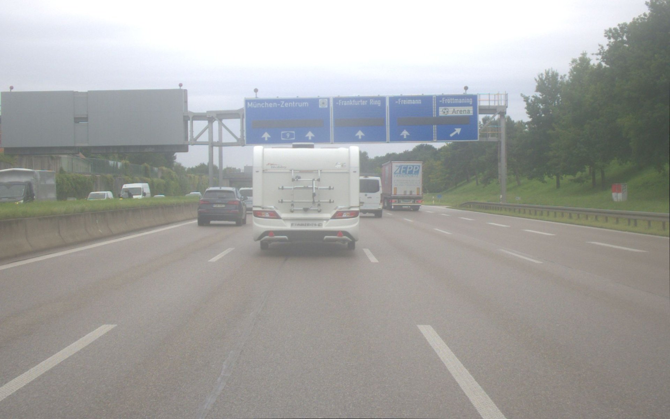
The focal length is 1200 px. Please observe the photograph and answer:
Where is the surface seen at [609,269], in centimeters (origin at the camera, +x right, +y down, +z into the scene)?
(555, 128, 2398)

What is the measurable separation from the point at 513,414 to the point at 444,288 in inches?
420

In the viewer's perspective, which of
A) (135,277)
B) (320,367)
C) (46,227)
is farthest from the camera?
(46,227)

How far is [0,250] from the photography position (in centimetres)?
2429

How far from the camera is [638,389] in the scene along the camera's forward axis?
9.31m

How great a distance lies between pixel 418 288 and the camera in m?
18.9

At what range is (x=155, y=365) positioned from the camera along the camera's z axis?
34.2ft

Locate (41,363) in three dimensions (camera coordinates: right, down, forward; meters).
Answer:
(-2.54, 1.37, 10.42)

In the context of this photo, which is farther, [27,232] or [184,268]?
[27,232]

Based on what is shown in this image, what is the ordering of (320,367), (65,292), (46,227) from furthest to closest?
1. (46,227)
2. (65,292)
3. (320,367)

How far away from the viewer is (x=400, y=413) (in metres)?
8.33

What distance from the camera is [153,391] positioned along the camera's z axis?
9.11 meters

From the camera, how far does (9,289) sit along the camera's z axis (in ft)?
58.5

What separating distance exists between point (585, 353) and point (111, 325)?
210 inches

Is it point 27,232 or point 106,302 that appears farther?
point 27,232

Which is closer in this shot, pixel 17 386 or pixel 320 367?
pixel 17 386

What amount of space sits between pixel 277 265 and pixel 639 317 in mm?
11304

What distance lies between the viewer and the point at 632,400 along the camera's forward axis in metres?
8.91

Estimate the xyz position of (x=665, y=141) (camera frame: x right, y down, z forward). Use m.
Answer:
(20.01, -3.83, 71.90)

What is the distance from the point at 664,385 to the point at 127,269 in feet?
47.7

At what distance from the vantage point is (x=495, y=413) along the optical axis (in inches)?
326

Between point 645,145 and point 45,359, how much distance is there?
64886 mm

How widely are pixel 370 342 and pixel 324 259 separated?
45.4 ft
